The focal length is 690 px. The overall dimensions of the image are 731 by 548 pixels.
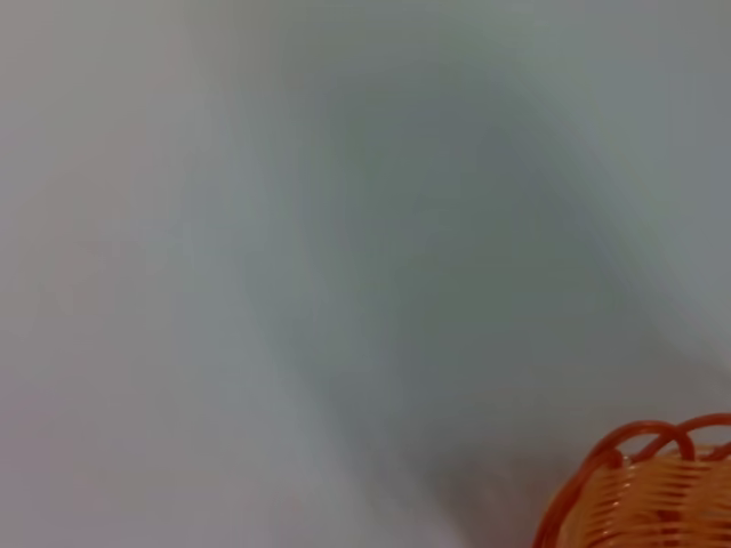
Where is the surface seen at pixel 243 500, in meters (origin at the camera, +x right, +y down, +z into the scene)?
(-0.035, 0.070, 0.218)

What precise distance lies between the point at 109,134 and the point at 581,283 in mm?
187

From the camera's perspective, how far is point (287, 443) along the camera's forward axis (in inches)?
8.93

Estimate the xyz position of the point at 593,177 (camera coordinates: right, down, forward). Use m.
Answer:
(0.098, -0.042, 0.292)

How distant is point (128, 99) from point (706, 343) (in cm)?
24.0

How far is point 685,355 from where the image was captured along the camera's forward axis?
27.0 cm

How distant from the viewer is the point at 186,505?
0.702 ft

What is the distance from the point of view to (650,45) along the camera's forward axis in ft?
1.066

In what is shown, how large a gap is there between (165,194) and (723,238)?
0.743 ft

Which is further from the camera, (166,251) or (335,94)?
(335,94)

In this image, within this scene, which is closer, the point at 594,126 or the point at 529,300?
the point at 529,300

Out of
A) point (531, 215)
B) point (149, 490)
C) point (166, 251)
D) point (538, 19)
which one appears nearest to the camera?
point (149, 490)

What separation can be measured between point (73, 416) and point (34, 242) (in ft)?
0.200

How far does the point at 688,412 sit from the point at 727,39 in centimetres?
18.9

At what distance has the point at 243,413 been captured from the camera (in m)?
0.228

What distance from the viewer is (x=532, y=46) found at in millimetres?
310

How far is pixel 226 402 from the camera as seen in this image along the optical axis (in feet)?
0.747

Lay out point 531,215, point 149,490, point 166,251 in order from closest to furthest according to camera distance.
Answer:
1. point 149,490
2. point 166,251
3. point 531,215

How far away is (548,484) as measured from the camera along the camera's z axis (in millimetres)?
240

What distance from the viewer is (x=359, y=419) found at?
23.5 centimetres

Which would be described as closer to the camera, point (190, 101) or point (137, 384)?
point (137, 384)

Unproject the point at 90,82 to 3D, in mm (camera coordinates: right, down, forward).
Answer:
(-99, -72, 261)

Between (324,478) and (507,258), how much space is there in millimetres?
109
